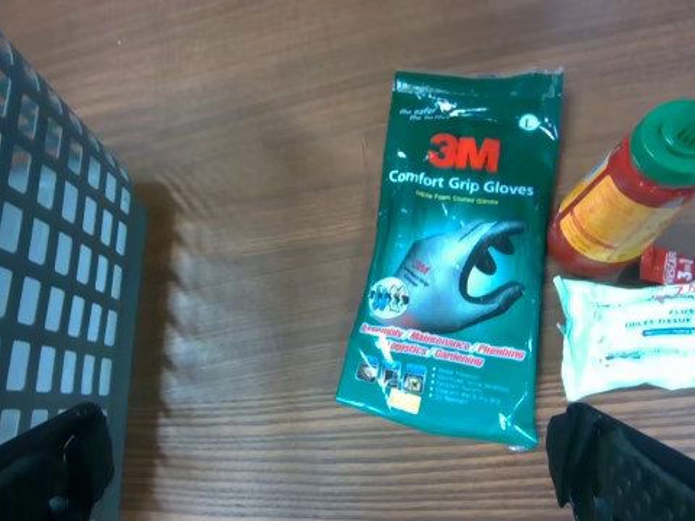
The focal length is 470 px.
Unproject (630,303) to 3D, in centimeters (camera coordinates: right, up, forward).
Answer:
(18.5, -2.8, 30.8)

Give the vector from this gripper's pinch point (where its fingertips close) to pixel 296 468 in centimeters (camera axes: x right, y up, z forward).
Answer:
(-3.5, -12.0, 25.1)

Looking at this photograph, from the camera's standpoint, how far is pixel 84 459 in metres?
0.085

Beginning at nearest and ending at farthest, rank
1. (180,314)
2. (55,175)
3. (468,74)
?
(55,175)
(180,314)
(468,74)

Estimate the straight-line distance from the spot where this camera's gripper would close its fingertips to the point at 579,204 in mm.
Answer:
257

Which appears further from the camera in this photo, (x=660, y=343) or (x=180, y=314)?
(x=180, y=314)

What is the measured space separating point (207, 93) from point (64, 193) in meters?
0.210

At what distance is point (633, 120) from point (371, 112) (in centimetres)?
21.7

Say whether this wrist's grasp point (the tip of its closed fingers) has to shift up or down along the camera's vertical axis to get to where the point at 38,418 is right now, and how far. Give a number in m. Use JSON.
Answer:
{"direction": "down", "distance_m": 0.058}

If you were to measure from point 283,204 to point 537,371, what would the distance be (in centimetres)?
24.4

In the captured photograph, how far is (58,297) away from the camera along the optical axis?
292 millimetres

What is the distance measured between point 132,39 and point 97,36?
47mm

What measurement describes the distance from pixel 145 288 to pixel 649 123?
0.383 m

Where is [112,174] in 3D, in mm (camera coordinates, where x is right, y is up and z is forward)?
(-186, 68, 366)

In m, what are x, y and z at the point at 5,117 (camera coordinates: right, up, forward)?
(-0.192, 0.080, 0.257)

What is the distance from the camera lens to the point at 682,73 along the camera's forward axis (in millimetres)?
392

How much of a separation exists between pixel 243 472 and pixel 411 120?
0.312 metres

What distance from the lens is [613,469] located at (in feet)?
0.261

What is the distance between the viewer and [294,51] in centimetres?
46.5

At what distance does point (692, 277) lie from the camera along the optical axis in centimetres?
32.9

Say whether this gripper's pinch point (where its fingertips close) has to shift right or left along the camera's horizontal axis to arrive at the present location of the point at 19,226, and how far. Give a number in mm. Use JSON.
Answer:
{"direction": "left", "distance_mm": 184}

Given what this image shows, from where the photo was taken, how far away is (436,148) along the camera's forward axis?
389 mm

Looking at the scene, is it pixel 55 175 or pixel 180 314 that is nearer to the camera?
pixel 55 175

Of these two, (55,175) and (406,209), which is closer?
(55,175)

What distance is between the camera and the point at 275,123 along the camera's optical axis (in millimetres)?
443

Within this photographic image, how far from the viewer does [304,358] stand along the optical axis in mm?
370

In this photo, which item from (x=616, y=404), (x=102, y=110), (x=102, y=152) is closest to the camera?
(x=616, y=404)
